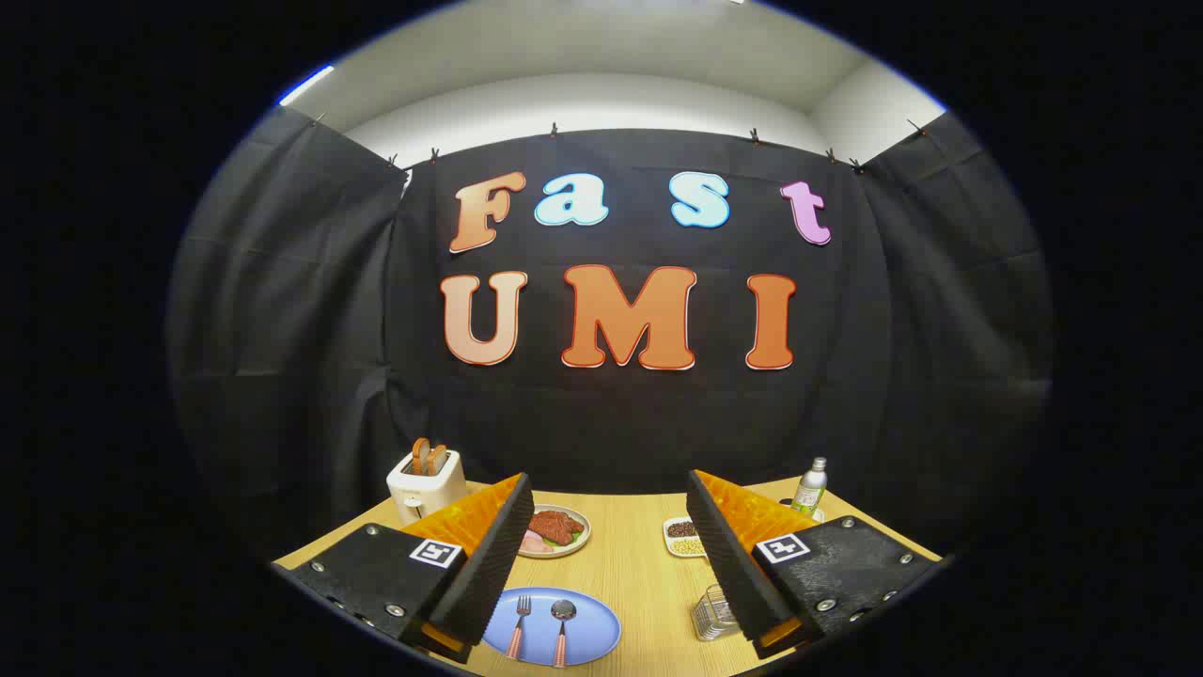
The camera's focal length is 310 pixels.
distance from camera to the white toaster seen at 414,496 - 39.6 cm
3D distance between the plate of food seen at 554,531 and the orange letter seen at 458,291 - 78.0 cm
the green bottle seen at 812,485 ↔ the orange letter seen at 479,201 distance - 122.4 cm
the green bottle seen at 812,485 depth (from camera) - 41.9 cm
